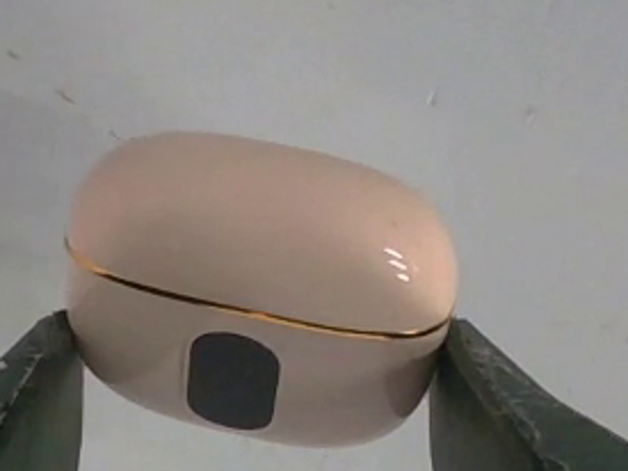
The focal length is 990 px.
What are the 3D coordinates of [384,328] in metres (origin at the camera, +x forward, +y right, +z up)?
(0.125, 0.009, -0.012)

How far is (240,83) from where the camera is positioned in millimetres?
211

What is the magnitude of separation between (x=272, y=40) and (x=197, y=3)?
18 millimetres

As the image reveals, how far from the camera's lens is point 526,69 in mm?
198

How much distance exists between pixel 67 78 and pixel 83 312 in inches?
3.93

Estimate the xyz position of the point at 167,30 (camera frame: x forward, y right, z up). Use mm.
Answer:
(211, -32, 44)

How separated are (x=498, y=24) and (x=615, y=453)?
0.118 meters

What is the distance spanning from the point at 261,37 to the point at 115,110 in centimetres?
3.8

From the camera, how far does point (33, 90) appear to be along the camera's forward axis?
0.222 m

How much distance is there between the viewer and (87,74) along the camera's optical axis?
21.8cm

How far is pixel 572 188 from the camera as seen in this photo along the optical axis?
0.667ft

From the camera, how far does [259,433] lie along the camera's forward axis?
0.139 meters

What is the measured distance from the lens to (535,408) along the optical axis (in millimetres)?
111

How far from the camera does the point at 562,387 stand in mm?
217

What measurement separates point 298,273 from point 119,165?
2.9cm

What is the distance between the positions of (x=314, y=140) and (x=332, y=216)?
0.299ft

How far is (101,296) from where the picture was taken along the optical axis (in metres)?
0.131

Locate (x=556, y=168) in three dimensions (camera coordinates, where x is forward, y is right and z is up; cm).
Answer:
(20.3, 4.9, 1.4)
